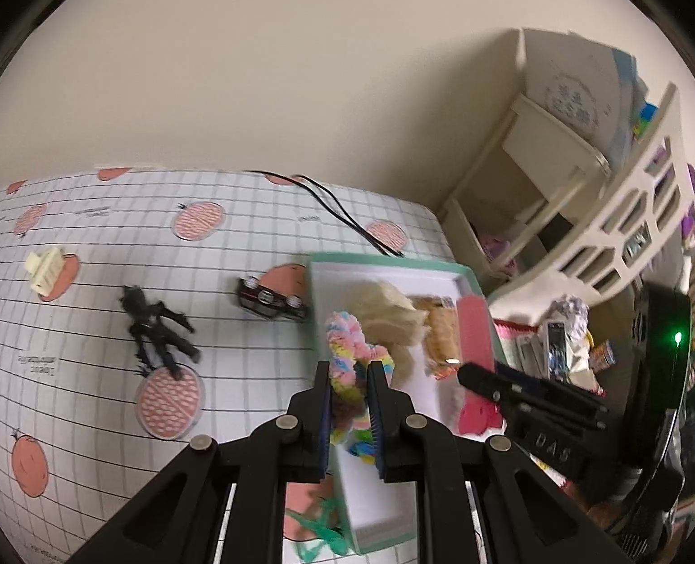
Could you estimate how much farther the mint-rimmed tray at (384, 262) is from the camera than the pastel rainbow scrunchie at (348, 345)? 8.7 in, approximately.
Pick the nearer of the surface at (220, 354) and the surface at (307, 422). That's the surface at (307, 422).
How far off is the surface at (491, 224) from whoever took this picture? About 24.0 in.
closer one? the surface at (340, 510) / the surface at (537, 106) That's the surface at (340, 510).
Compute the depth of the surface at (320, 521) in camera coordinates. Depth: 6.3 in.
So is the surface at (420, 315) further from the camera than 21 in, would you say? no
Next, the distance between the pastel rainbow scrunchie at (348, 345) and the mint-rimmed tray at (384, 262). 9.1 in
